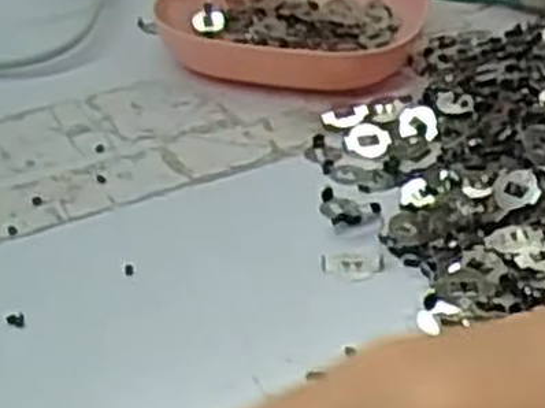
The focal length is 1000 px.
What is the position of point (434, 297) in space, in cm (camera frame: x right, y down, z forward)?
(5.6, 3.3, 34.7)

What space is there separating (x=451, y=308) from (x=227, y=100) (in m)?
0.18

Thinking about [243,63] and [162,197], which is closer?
[162,197]

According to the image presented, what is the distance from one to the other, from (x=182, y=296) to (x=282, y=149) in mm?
112

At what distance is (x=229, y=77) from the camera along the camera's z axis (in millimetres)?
489

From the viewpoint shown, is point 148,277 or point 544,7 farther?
point 544,7

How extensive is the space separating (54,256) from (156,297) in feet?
0.15

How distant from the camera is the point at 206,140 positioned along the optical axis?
444mm

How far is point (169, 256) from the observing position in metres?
0.36

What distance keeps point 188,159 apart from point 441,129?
11.1cm

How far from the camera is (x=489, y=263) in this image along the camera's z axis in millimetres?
355

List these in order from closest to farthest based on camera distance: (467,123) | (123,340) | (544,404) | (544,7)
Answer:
(544,404) → (123,340) → (467,123) → (544,7)

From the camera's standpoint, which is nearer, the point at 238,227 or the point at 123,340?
the point at 123,340

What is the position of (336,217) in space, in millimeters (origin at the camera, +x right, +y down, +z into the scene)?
(25, 5, 390)

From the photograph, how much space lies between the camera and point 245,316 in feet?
1.11

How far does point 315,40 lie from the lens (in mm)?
529

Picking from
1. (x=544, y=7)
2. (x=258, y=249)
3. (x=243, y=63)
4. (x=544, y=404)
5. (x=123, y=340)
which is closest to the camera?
(x=544, y=404)

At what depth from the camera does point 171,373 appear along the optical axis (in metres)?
0.32

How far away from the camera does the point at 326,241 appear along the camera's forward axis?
0.38 m

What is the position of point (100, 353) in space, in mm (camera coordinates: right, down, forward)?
(-56, 49, 324)

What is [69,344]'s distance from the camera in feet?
1.07

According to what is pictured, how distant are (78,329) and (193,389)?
0.05 meters

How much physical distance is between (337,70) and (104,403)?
0.728 feet
